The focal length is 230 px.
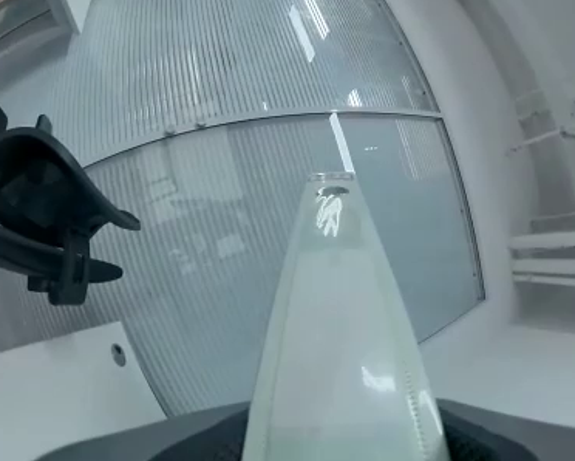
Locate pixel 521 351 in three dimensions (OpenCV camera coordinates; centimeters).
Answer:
(125.0, 60.2, 73.6)

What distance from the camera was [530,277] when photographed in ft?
3.138

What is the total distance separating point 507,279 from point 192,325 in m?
1.778

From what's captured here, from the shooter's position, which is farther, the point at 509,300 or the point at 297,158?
the point at 509,300

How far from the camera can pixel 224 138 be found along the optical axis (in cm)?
83.8

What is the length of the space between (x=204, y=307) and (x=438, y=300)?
101.6 centimetres

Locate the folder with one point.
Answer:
(340, 376)

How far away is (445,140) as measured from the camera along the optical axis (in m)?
1.110

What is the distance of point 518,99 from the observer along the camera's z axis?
4.461 feet

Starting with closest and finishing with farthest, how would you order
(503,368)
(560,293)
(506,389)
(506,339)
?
(506,389)
(503,368)
(506,339)
(560,293)

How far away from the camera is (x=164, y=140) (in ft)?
2.593

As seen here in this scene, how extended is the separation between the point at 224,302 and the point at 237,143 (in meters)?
0.542

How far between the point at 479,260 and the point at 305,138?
112.5 cm

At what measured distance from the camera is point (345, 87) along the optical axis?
3.239 ft

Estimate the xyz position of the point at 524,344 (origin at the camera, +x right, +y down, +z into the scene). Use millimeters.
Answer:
(1322, 581, 773)

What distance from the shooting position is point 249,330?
74.1 cm

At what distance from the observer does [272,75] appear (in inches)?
35.88

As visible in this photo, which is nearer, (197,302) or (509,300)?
(197,302)
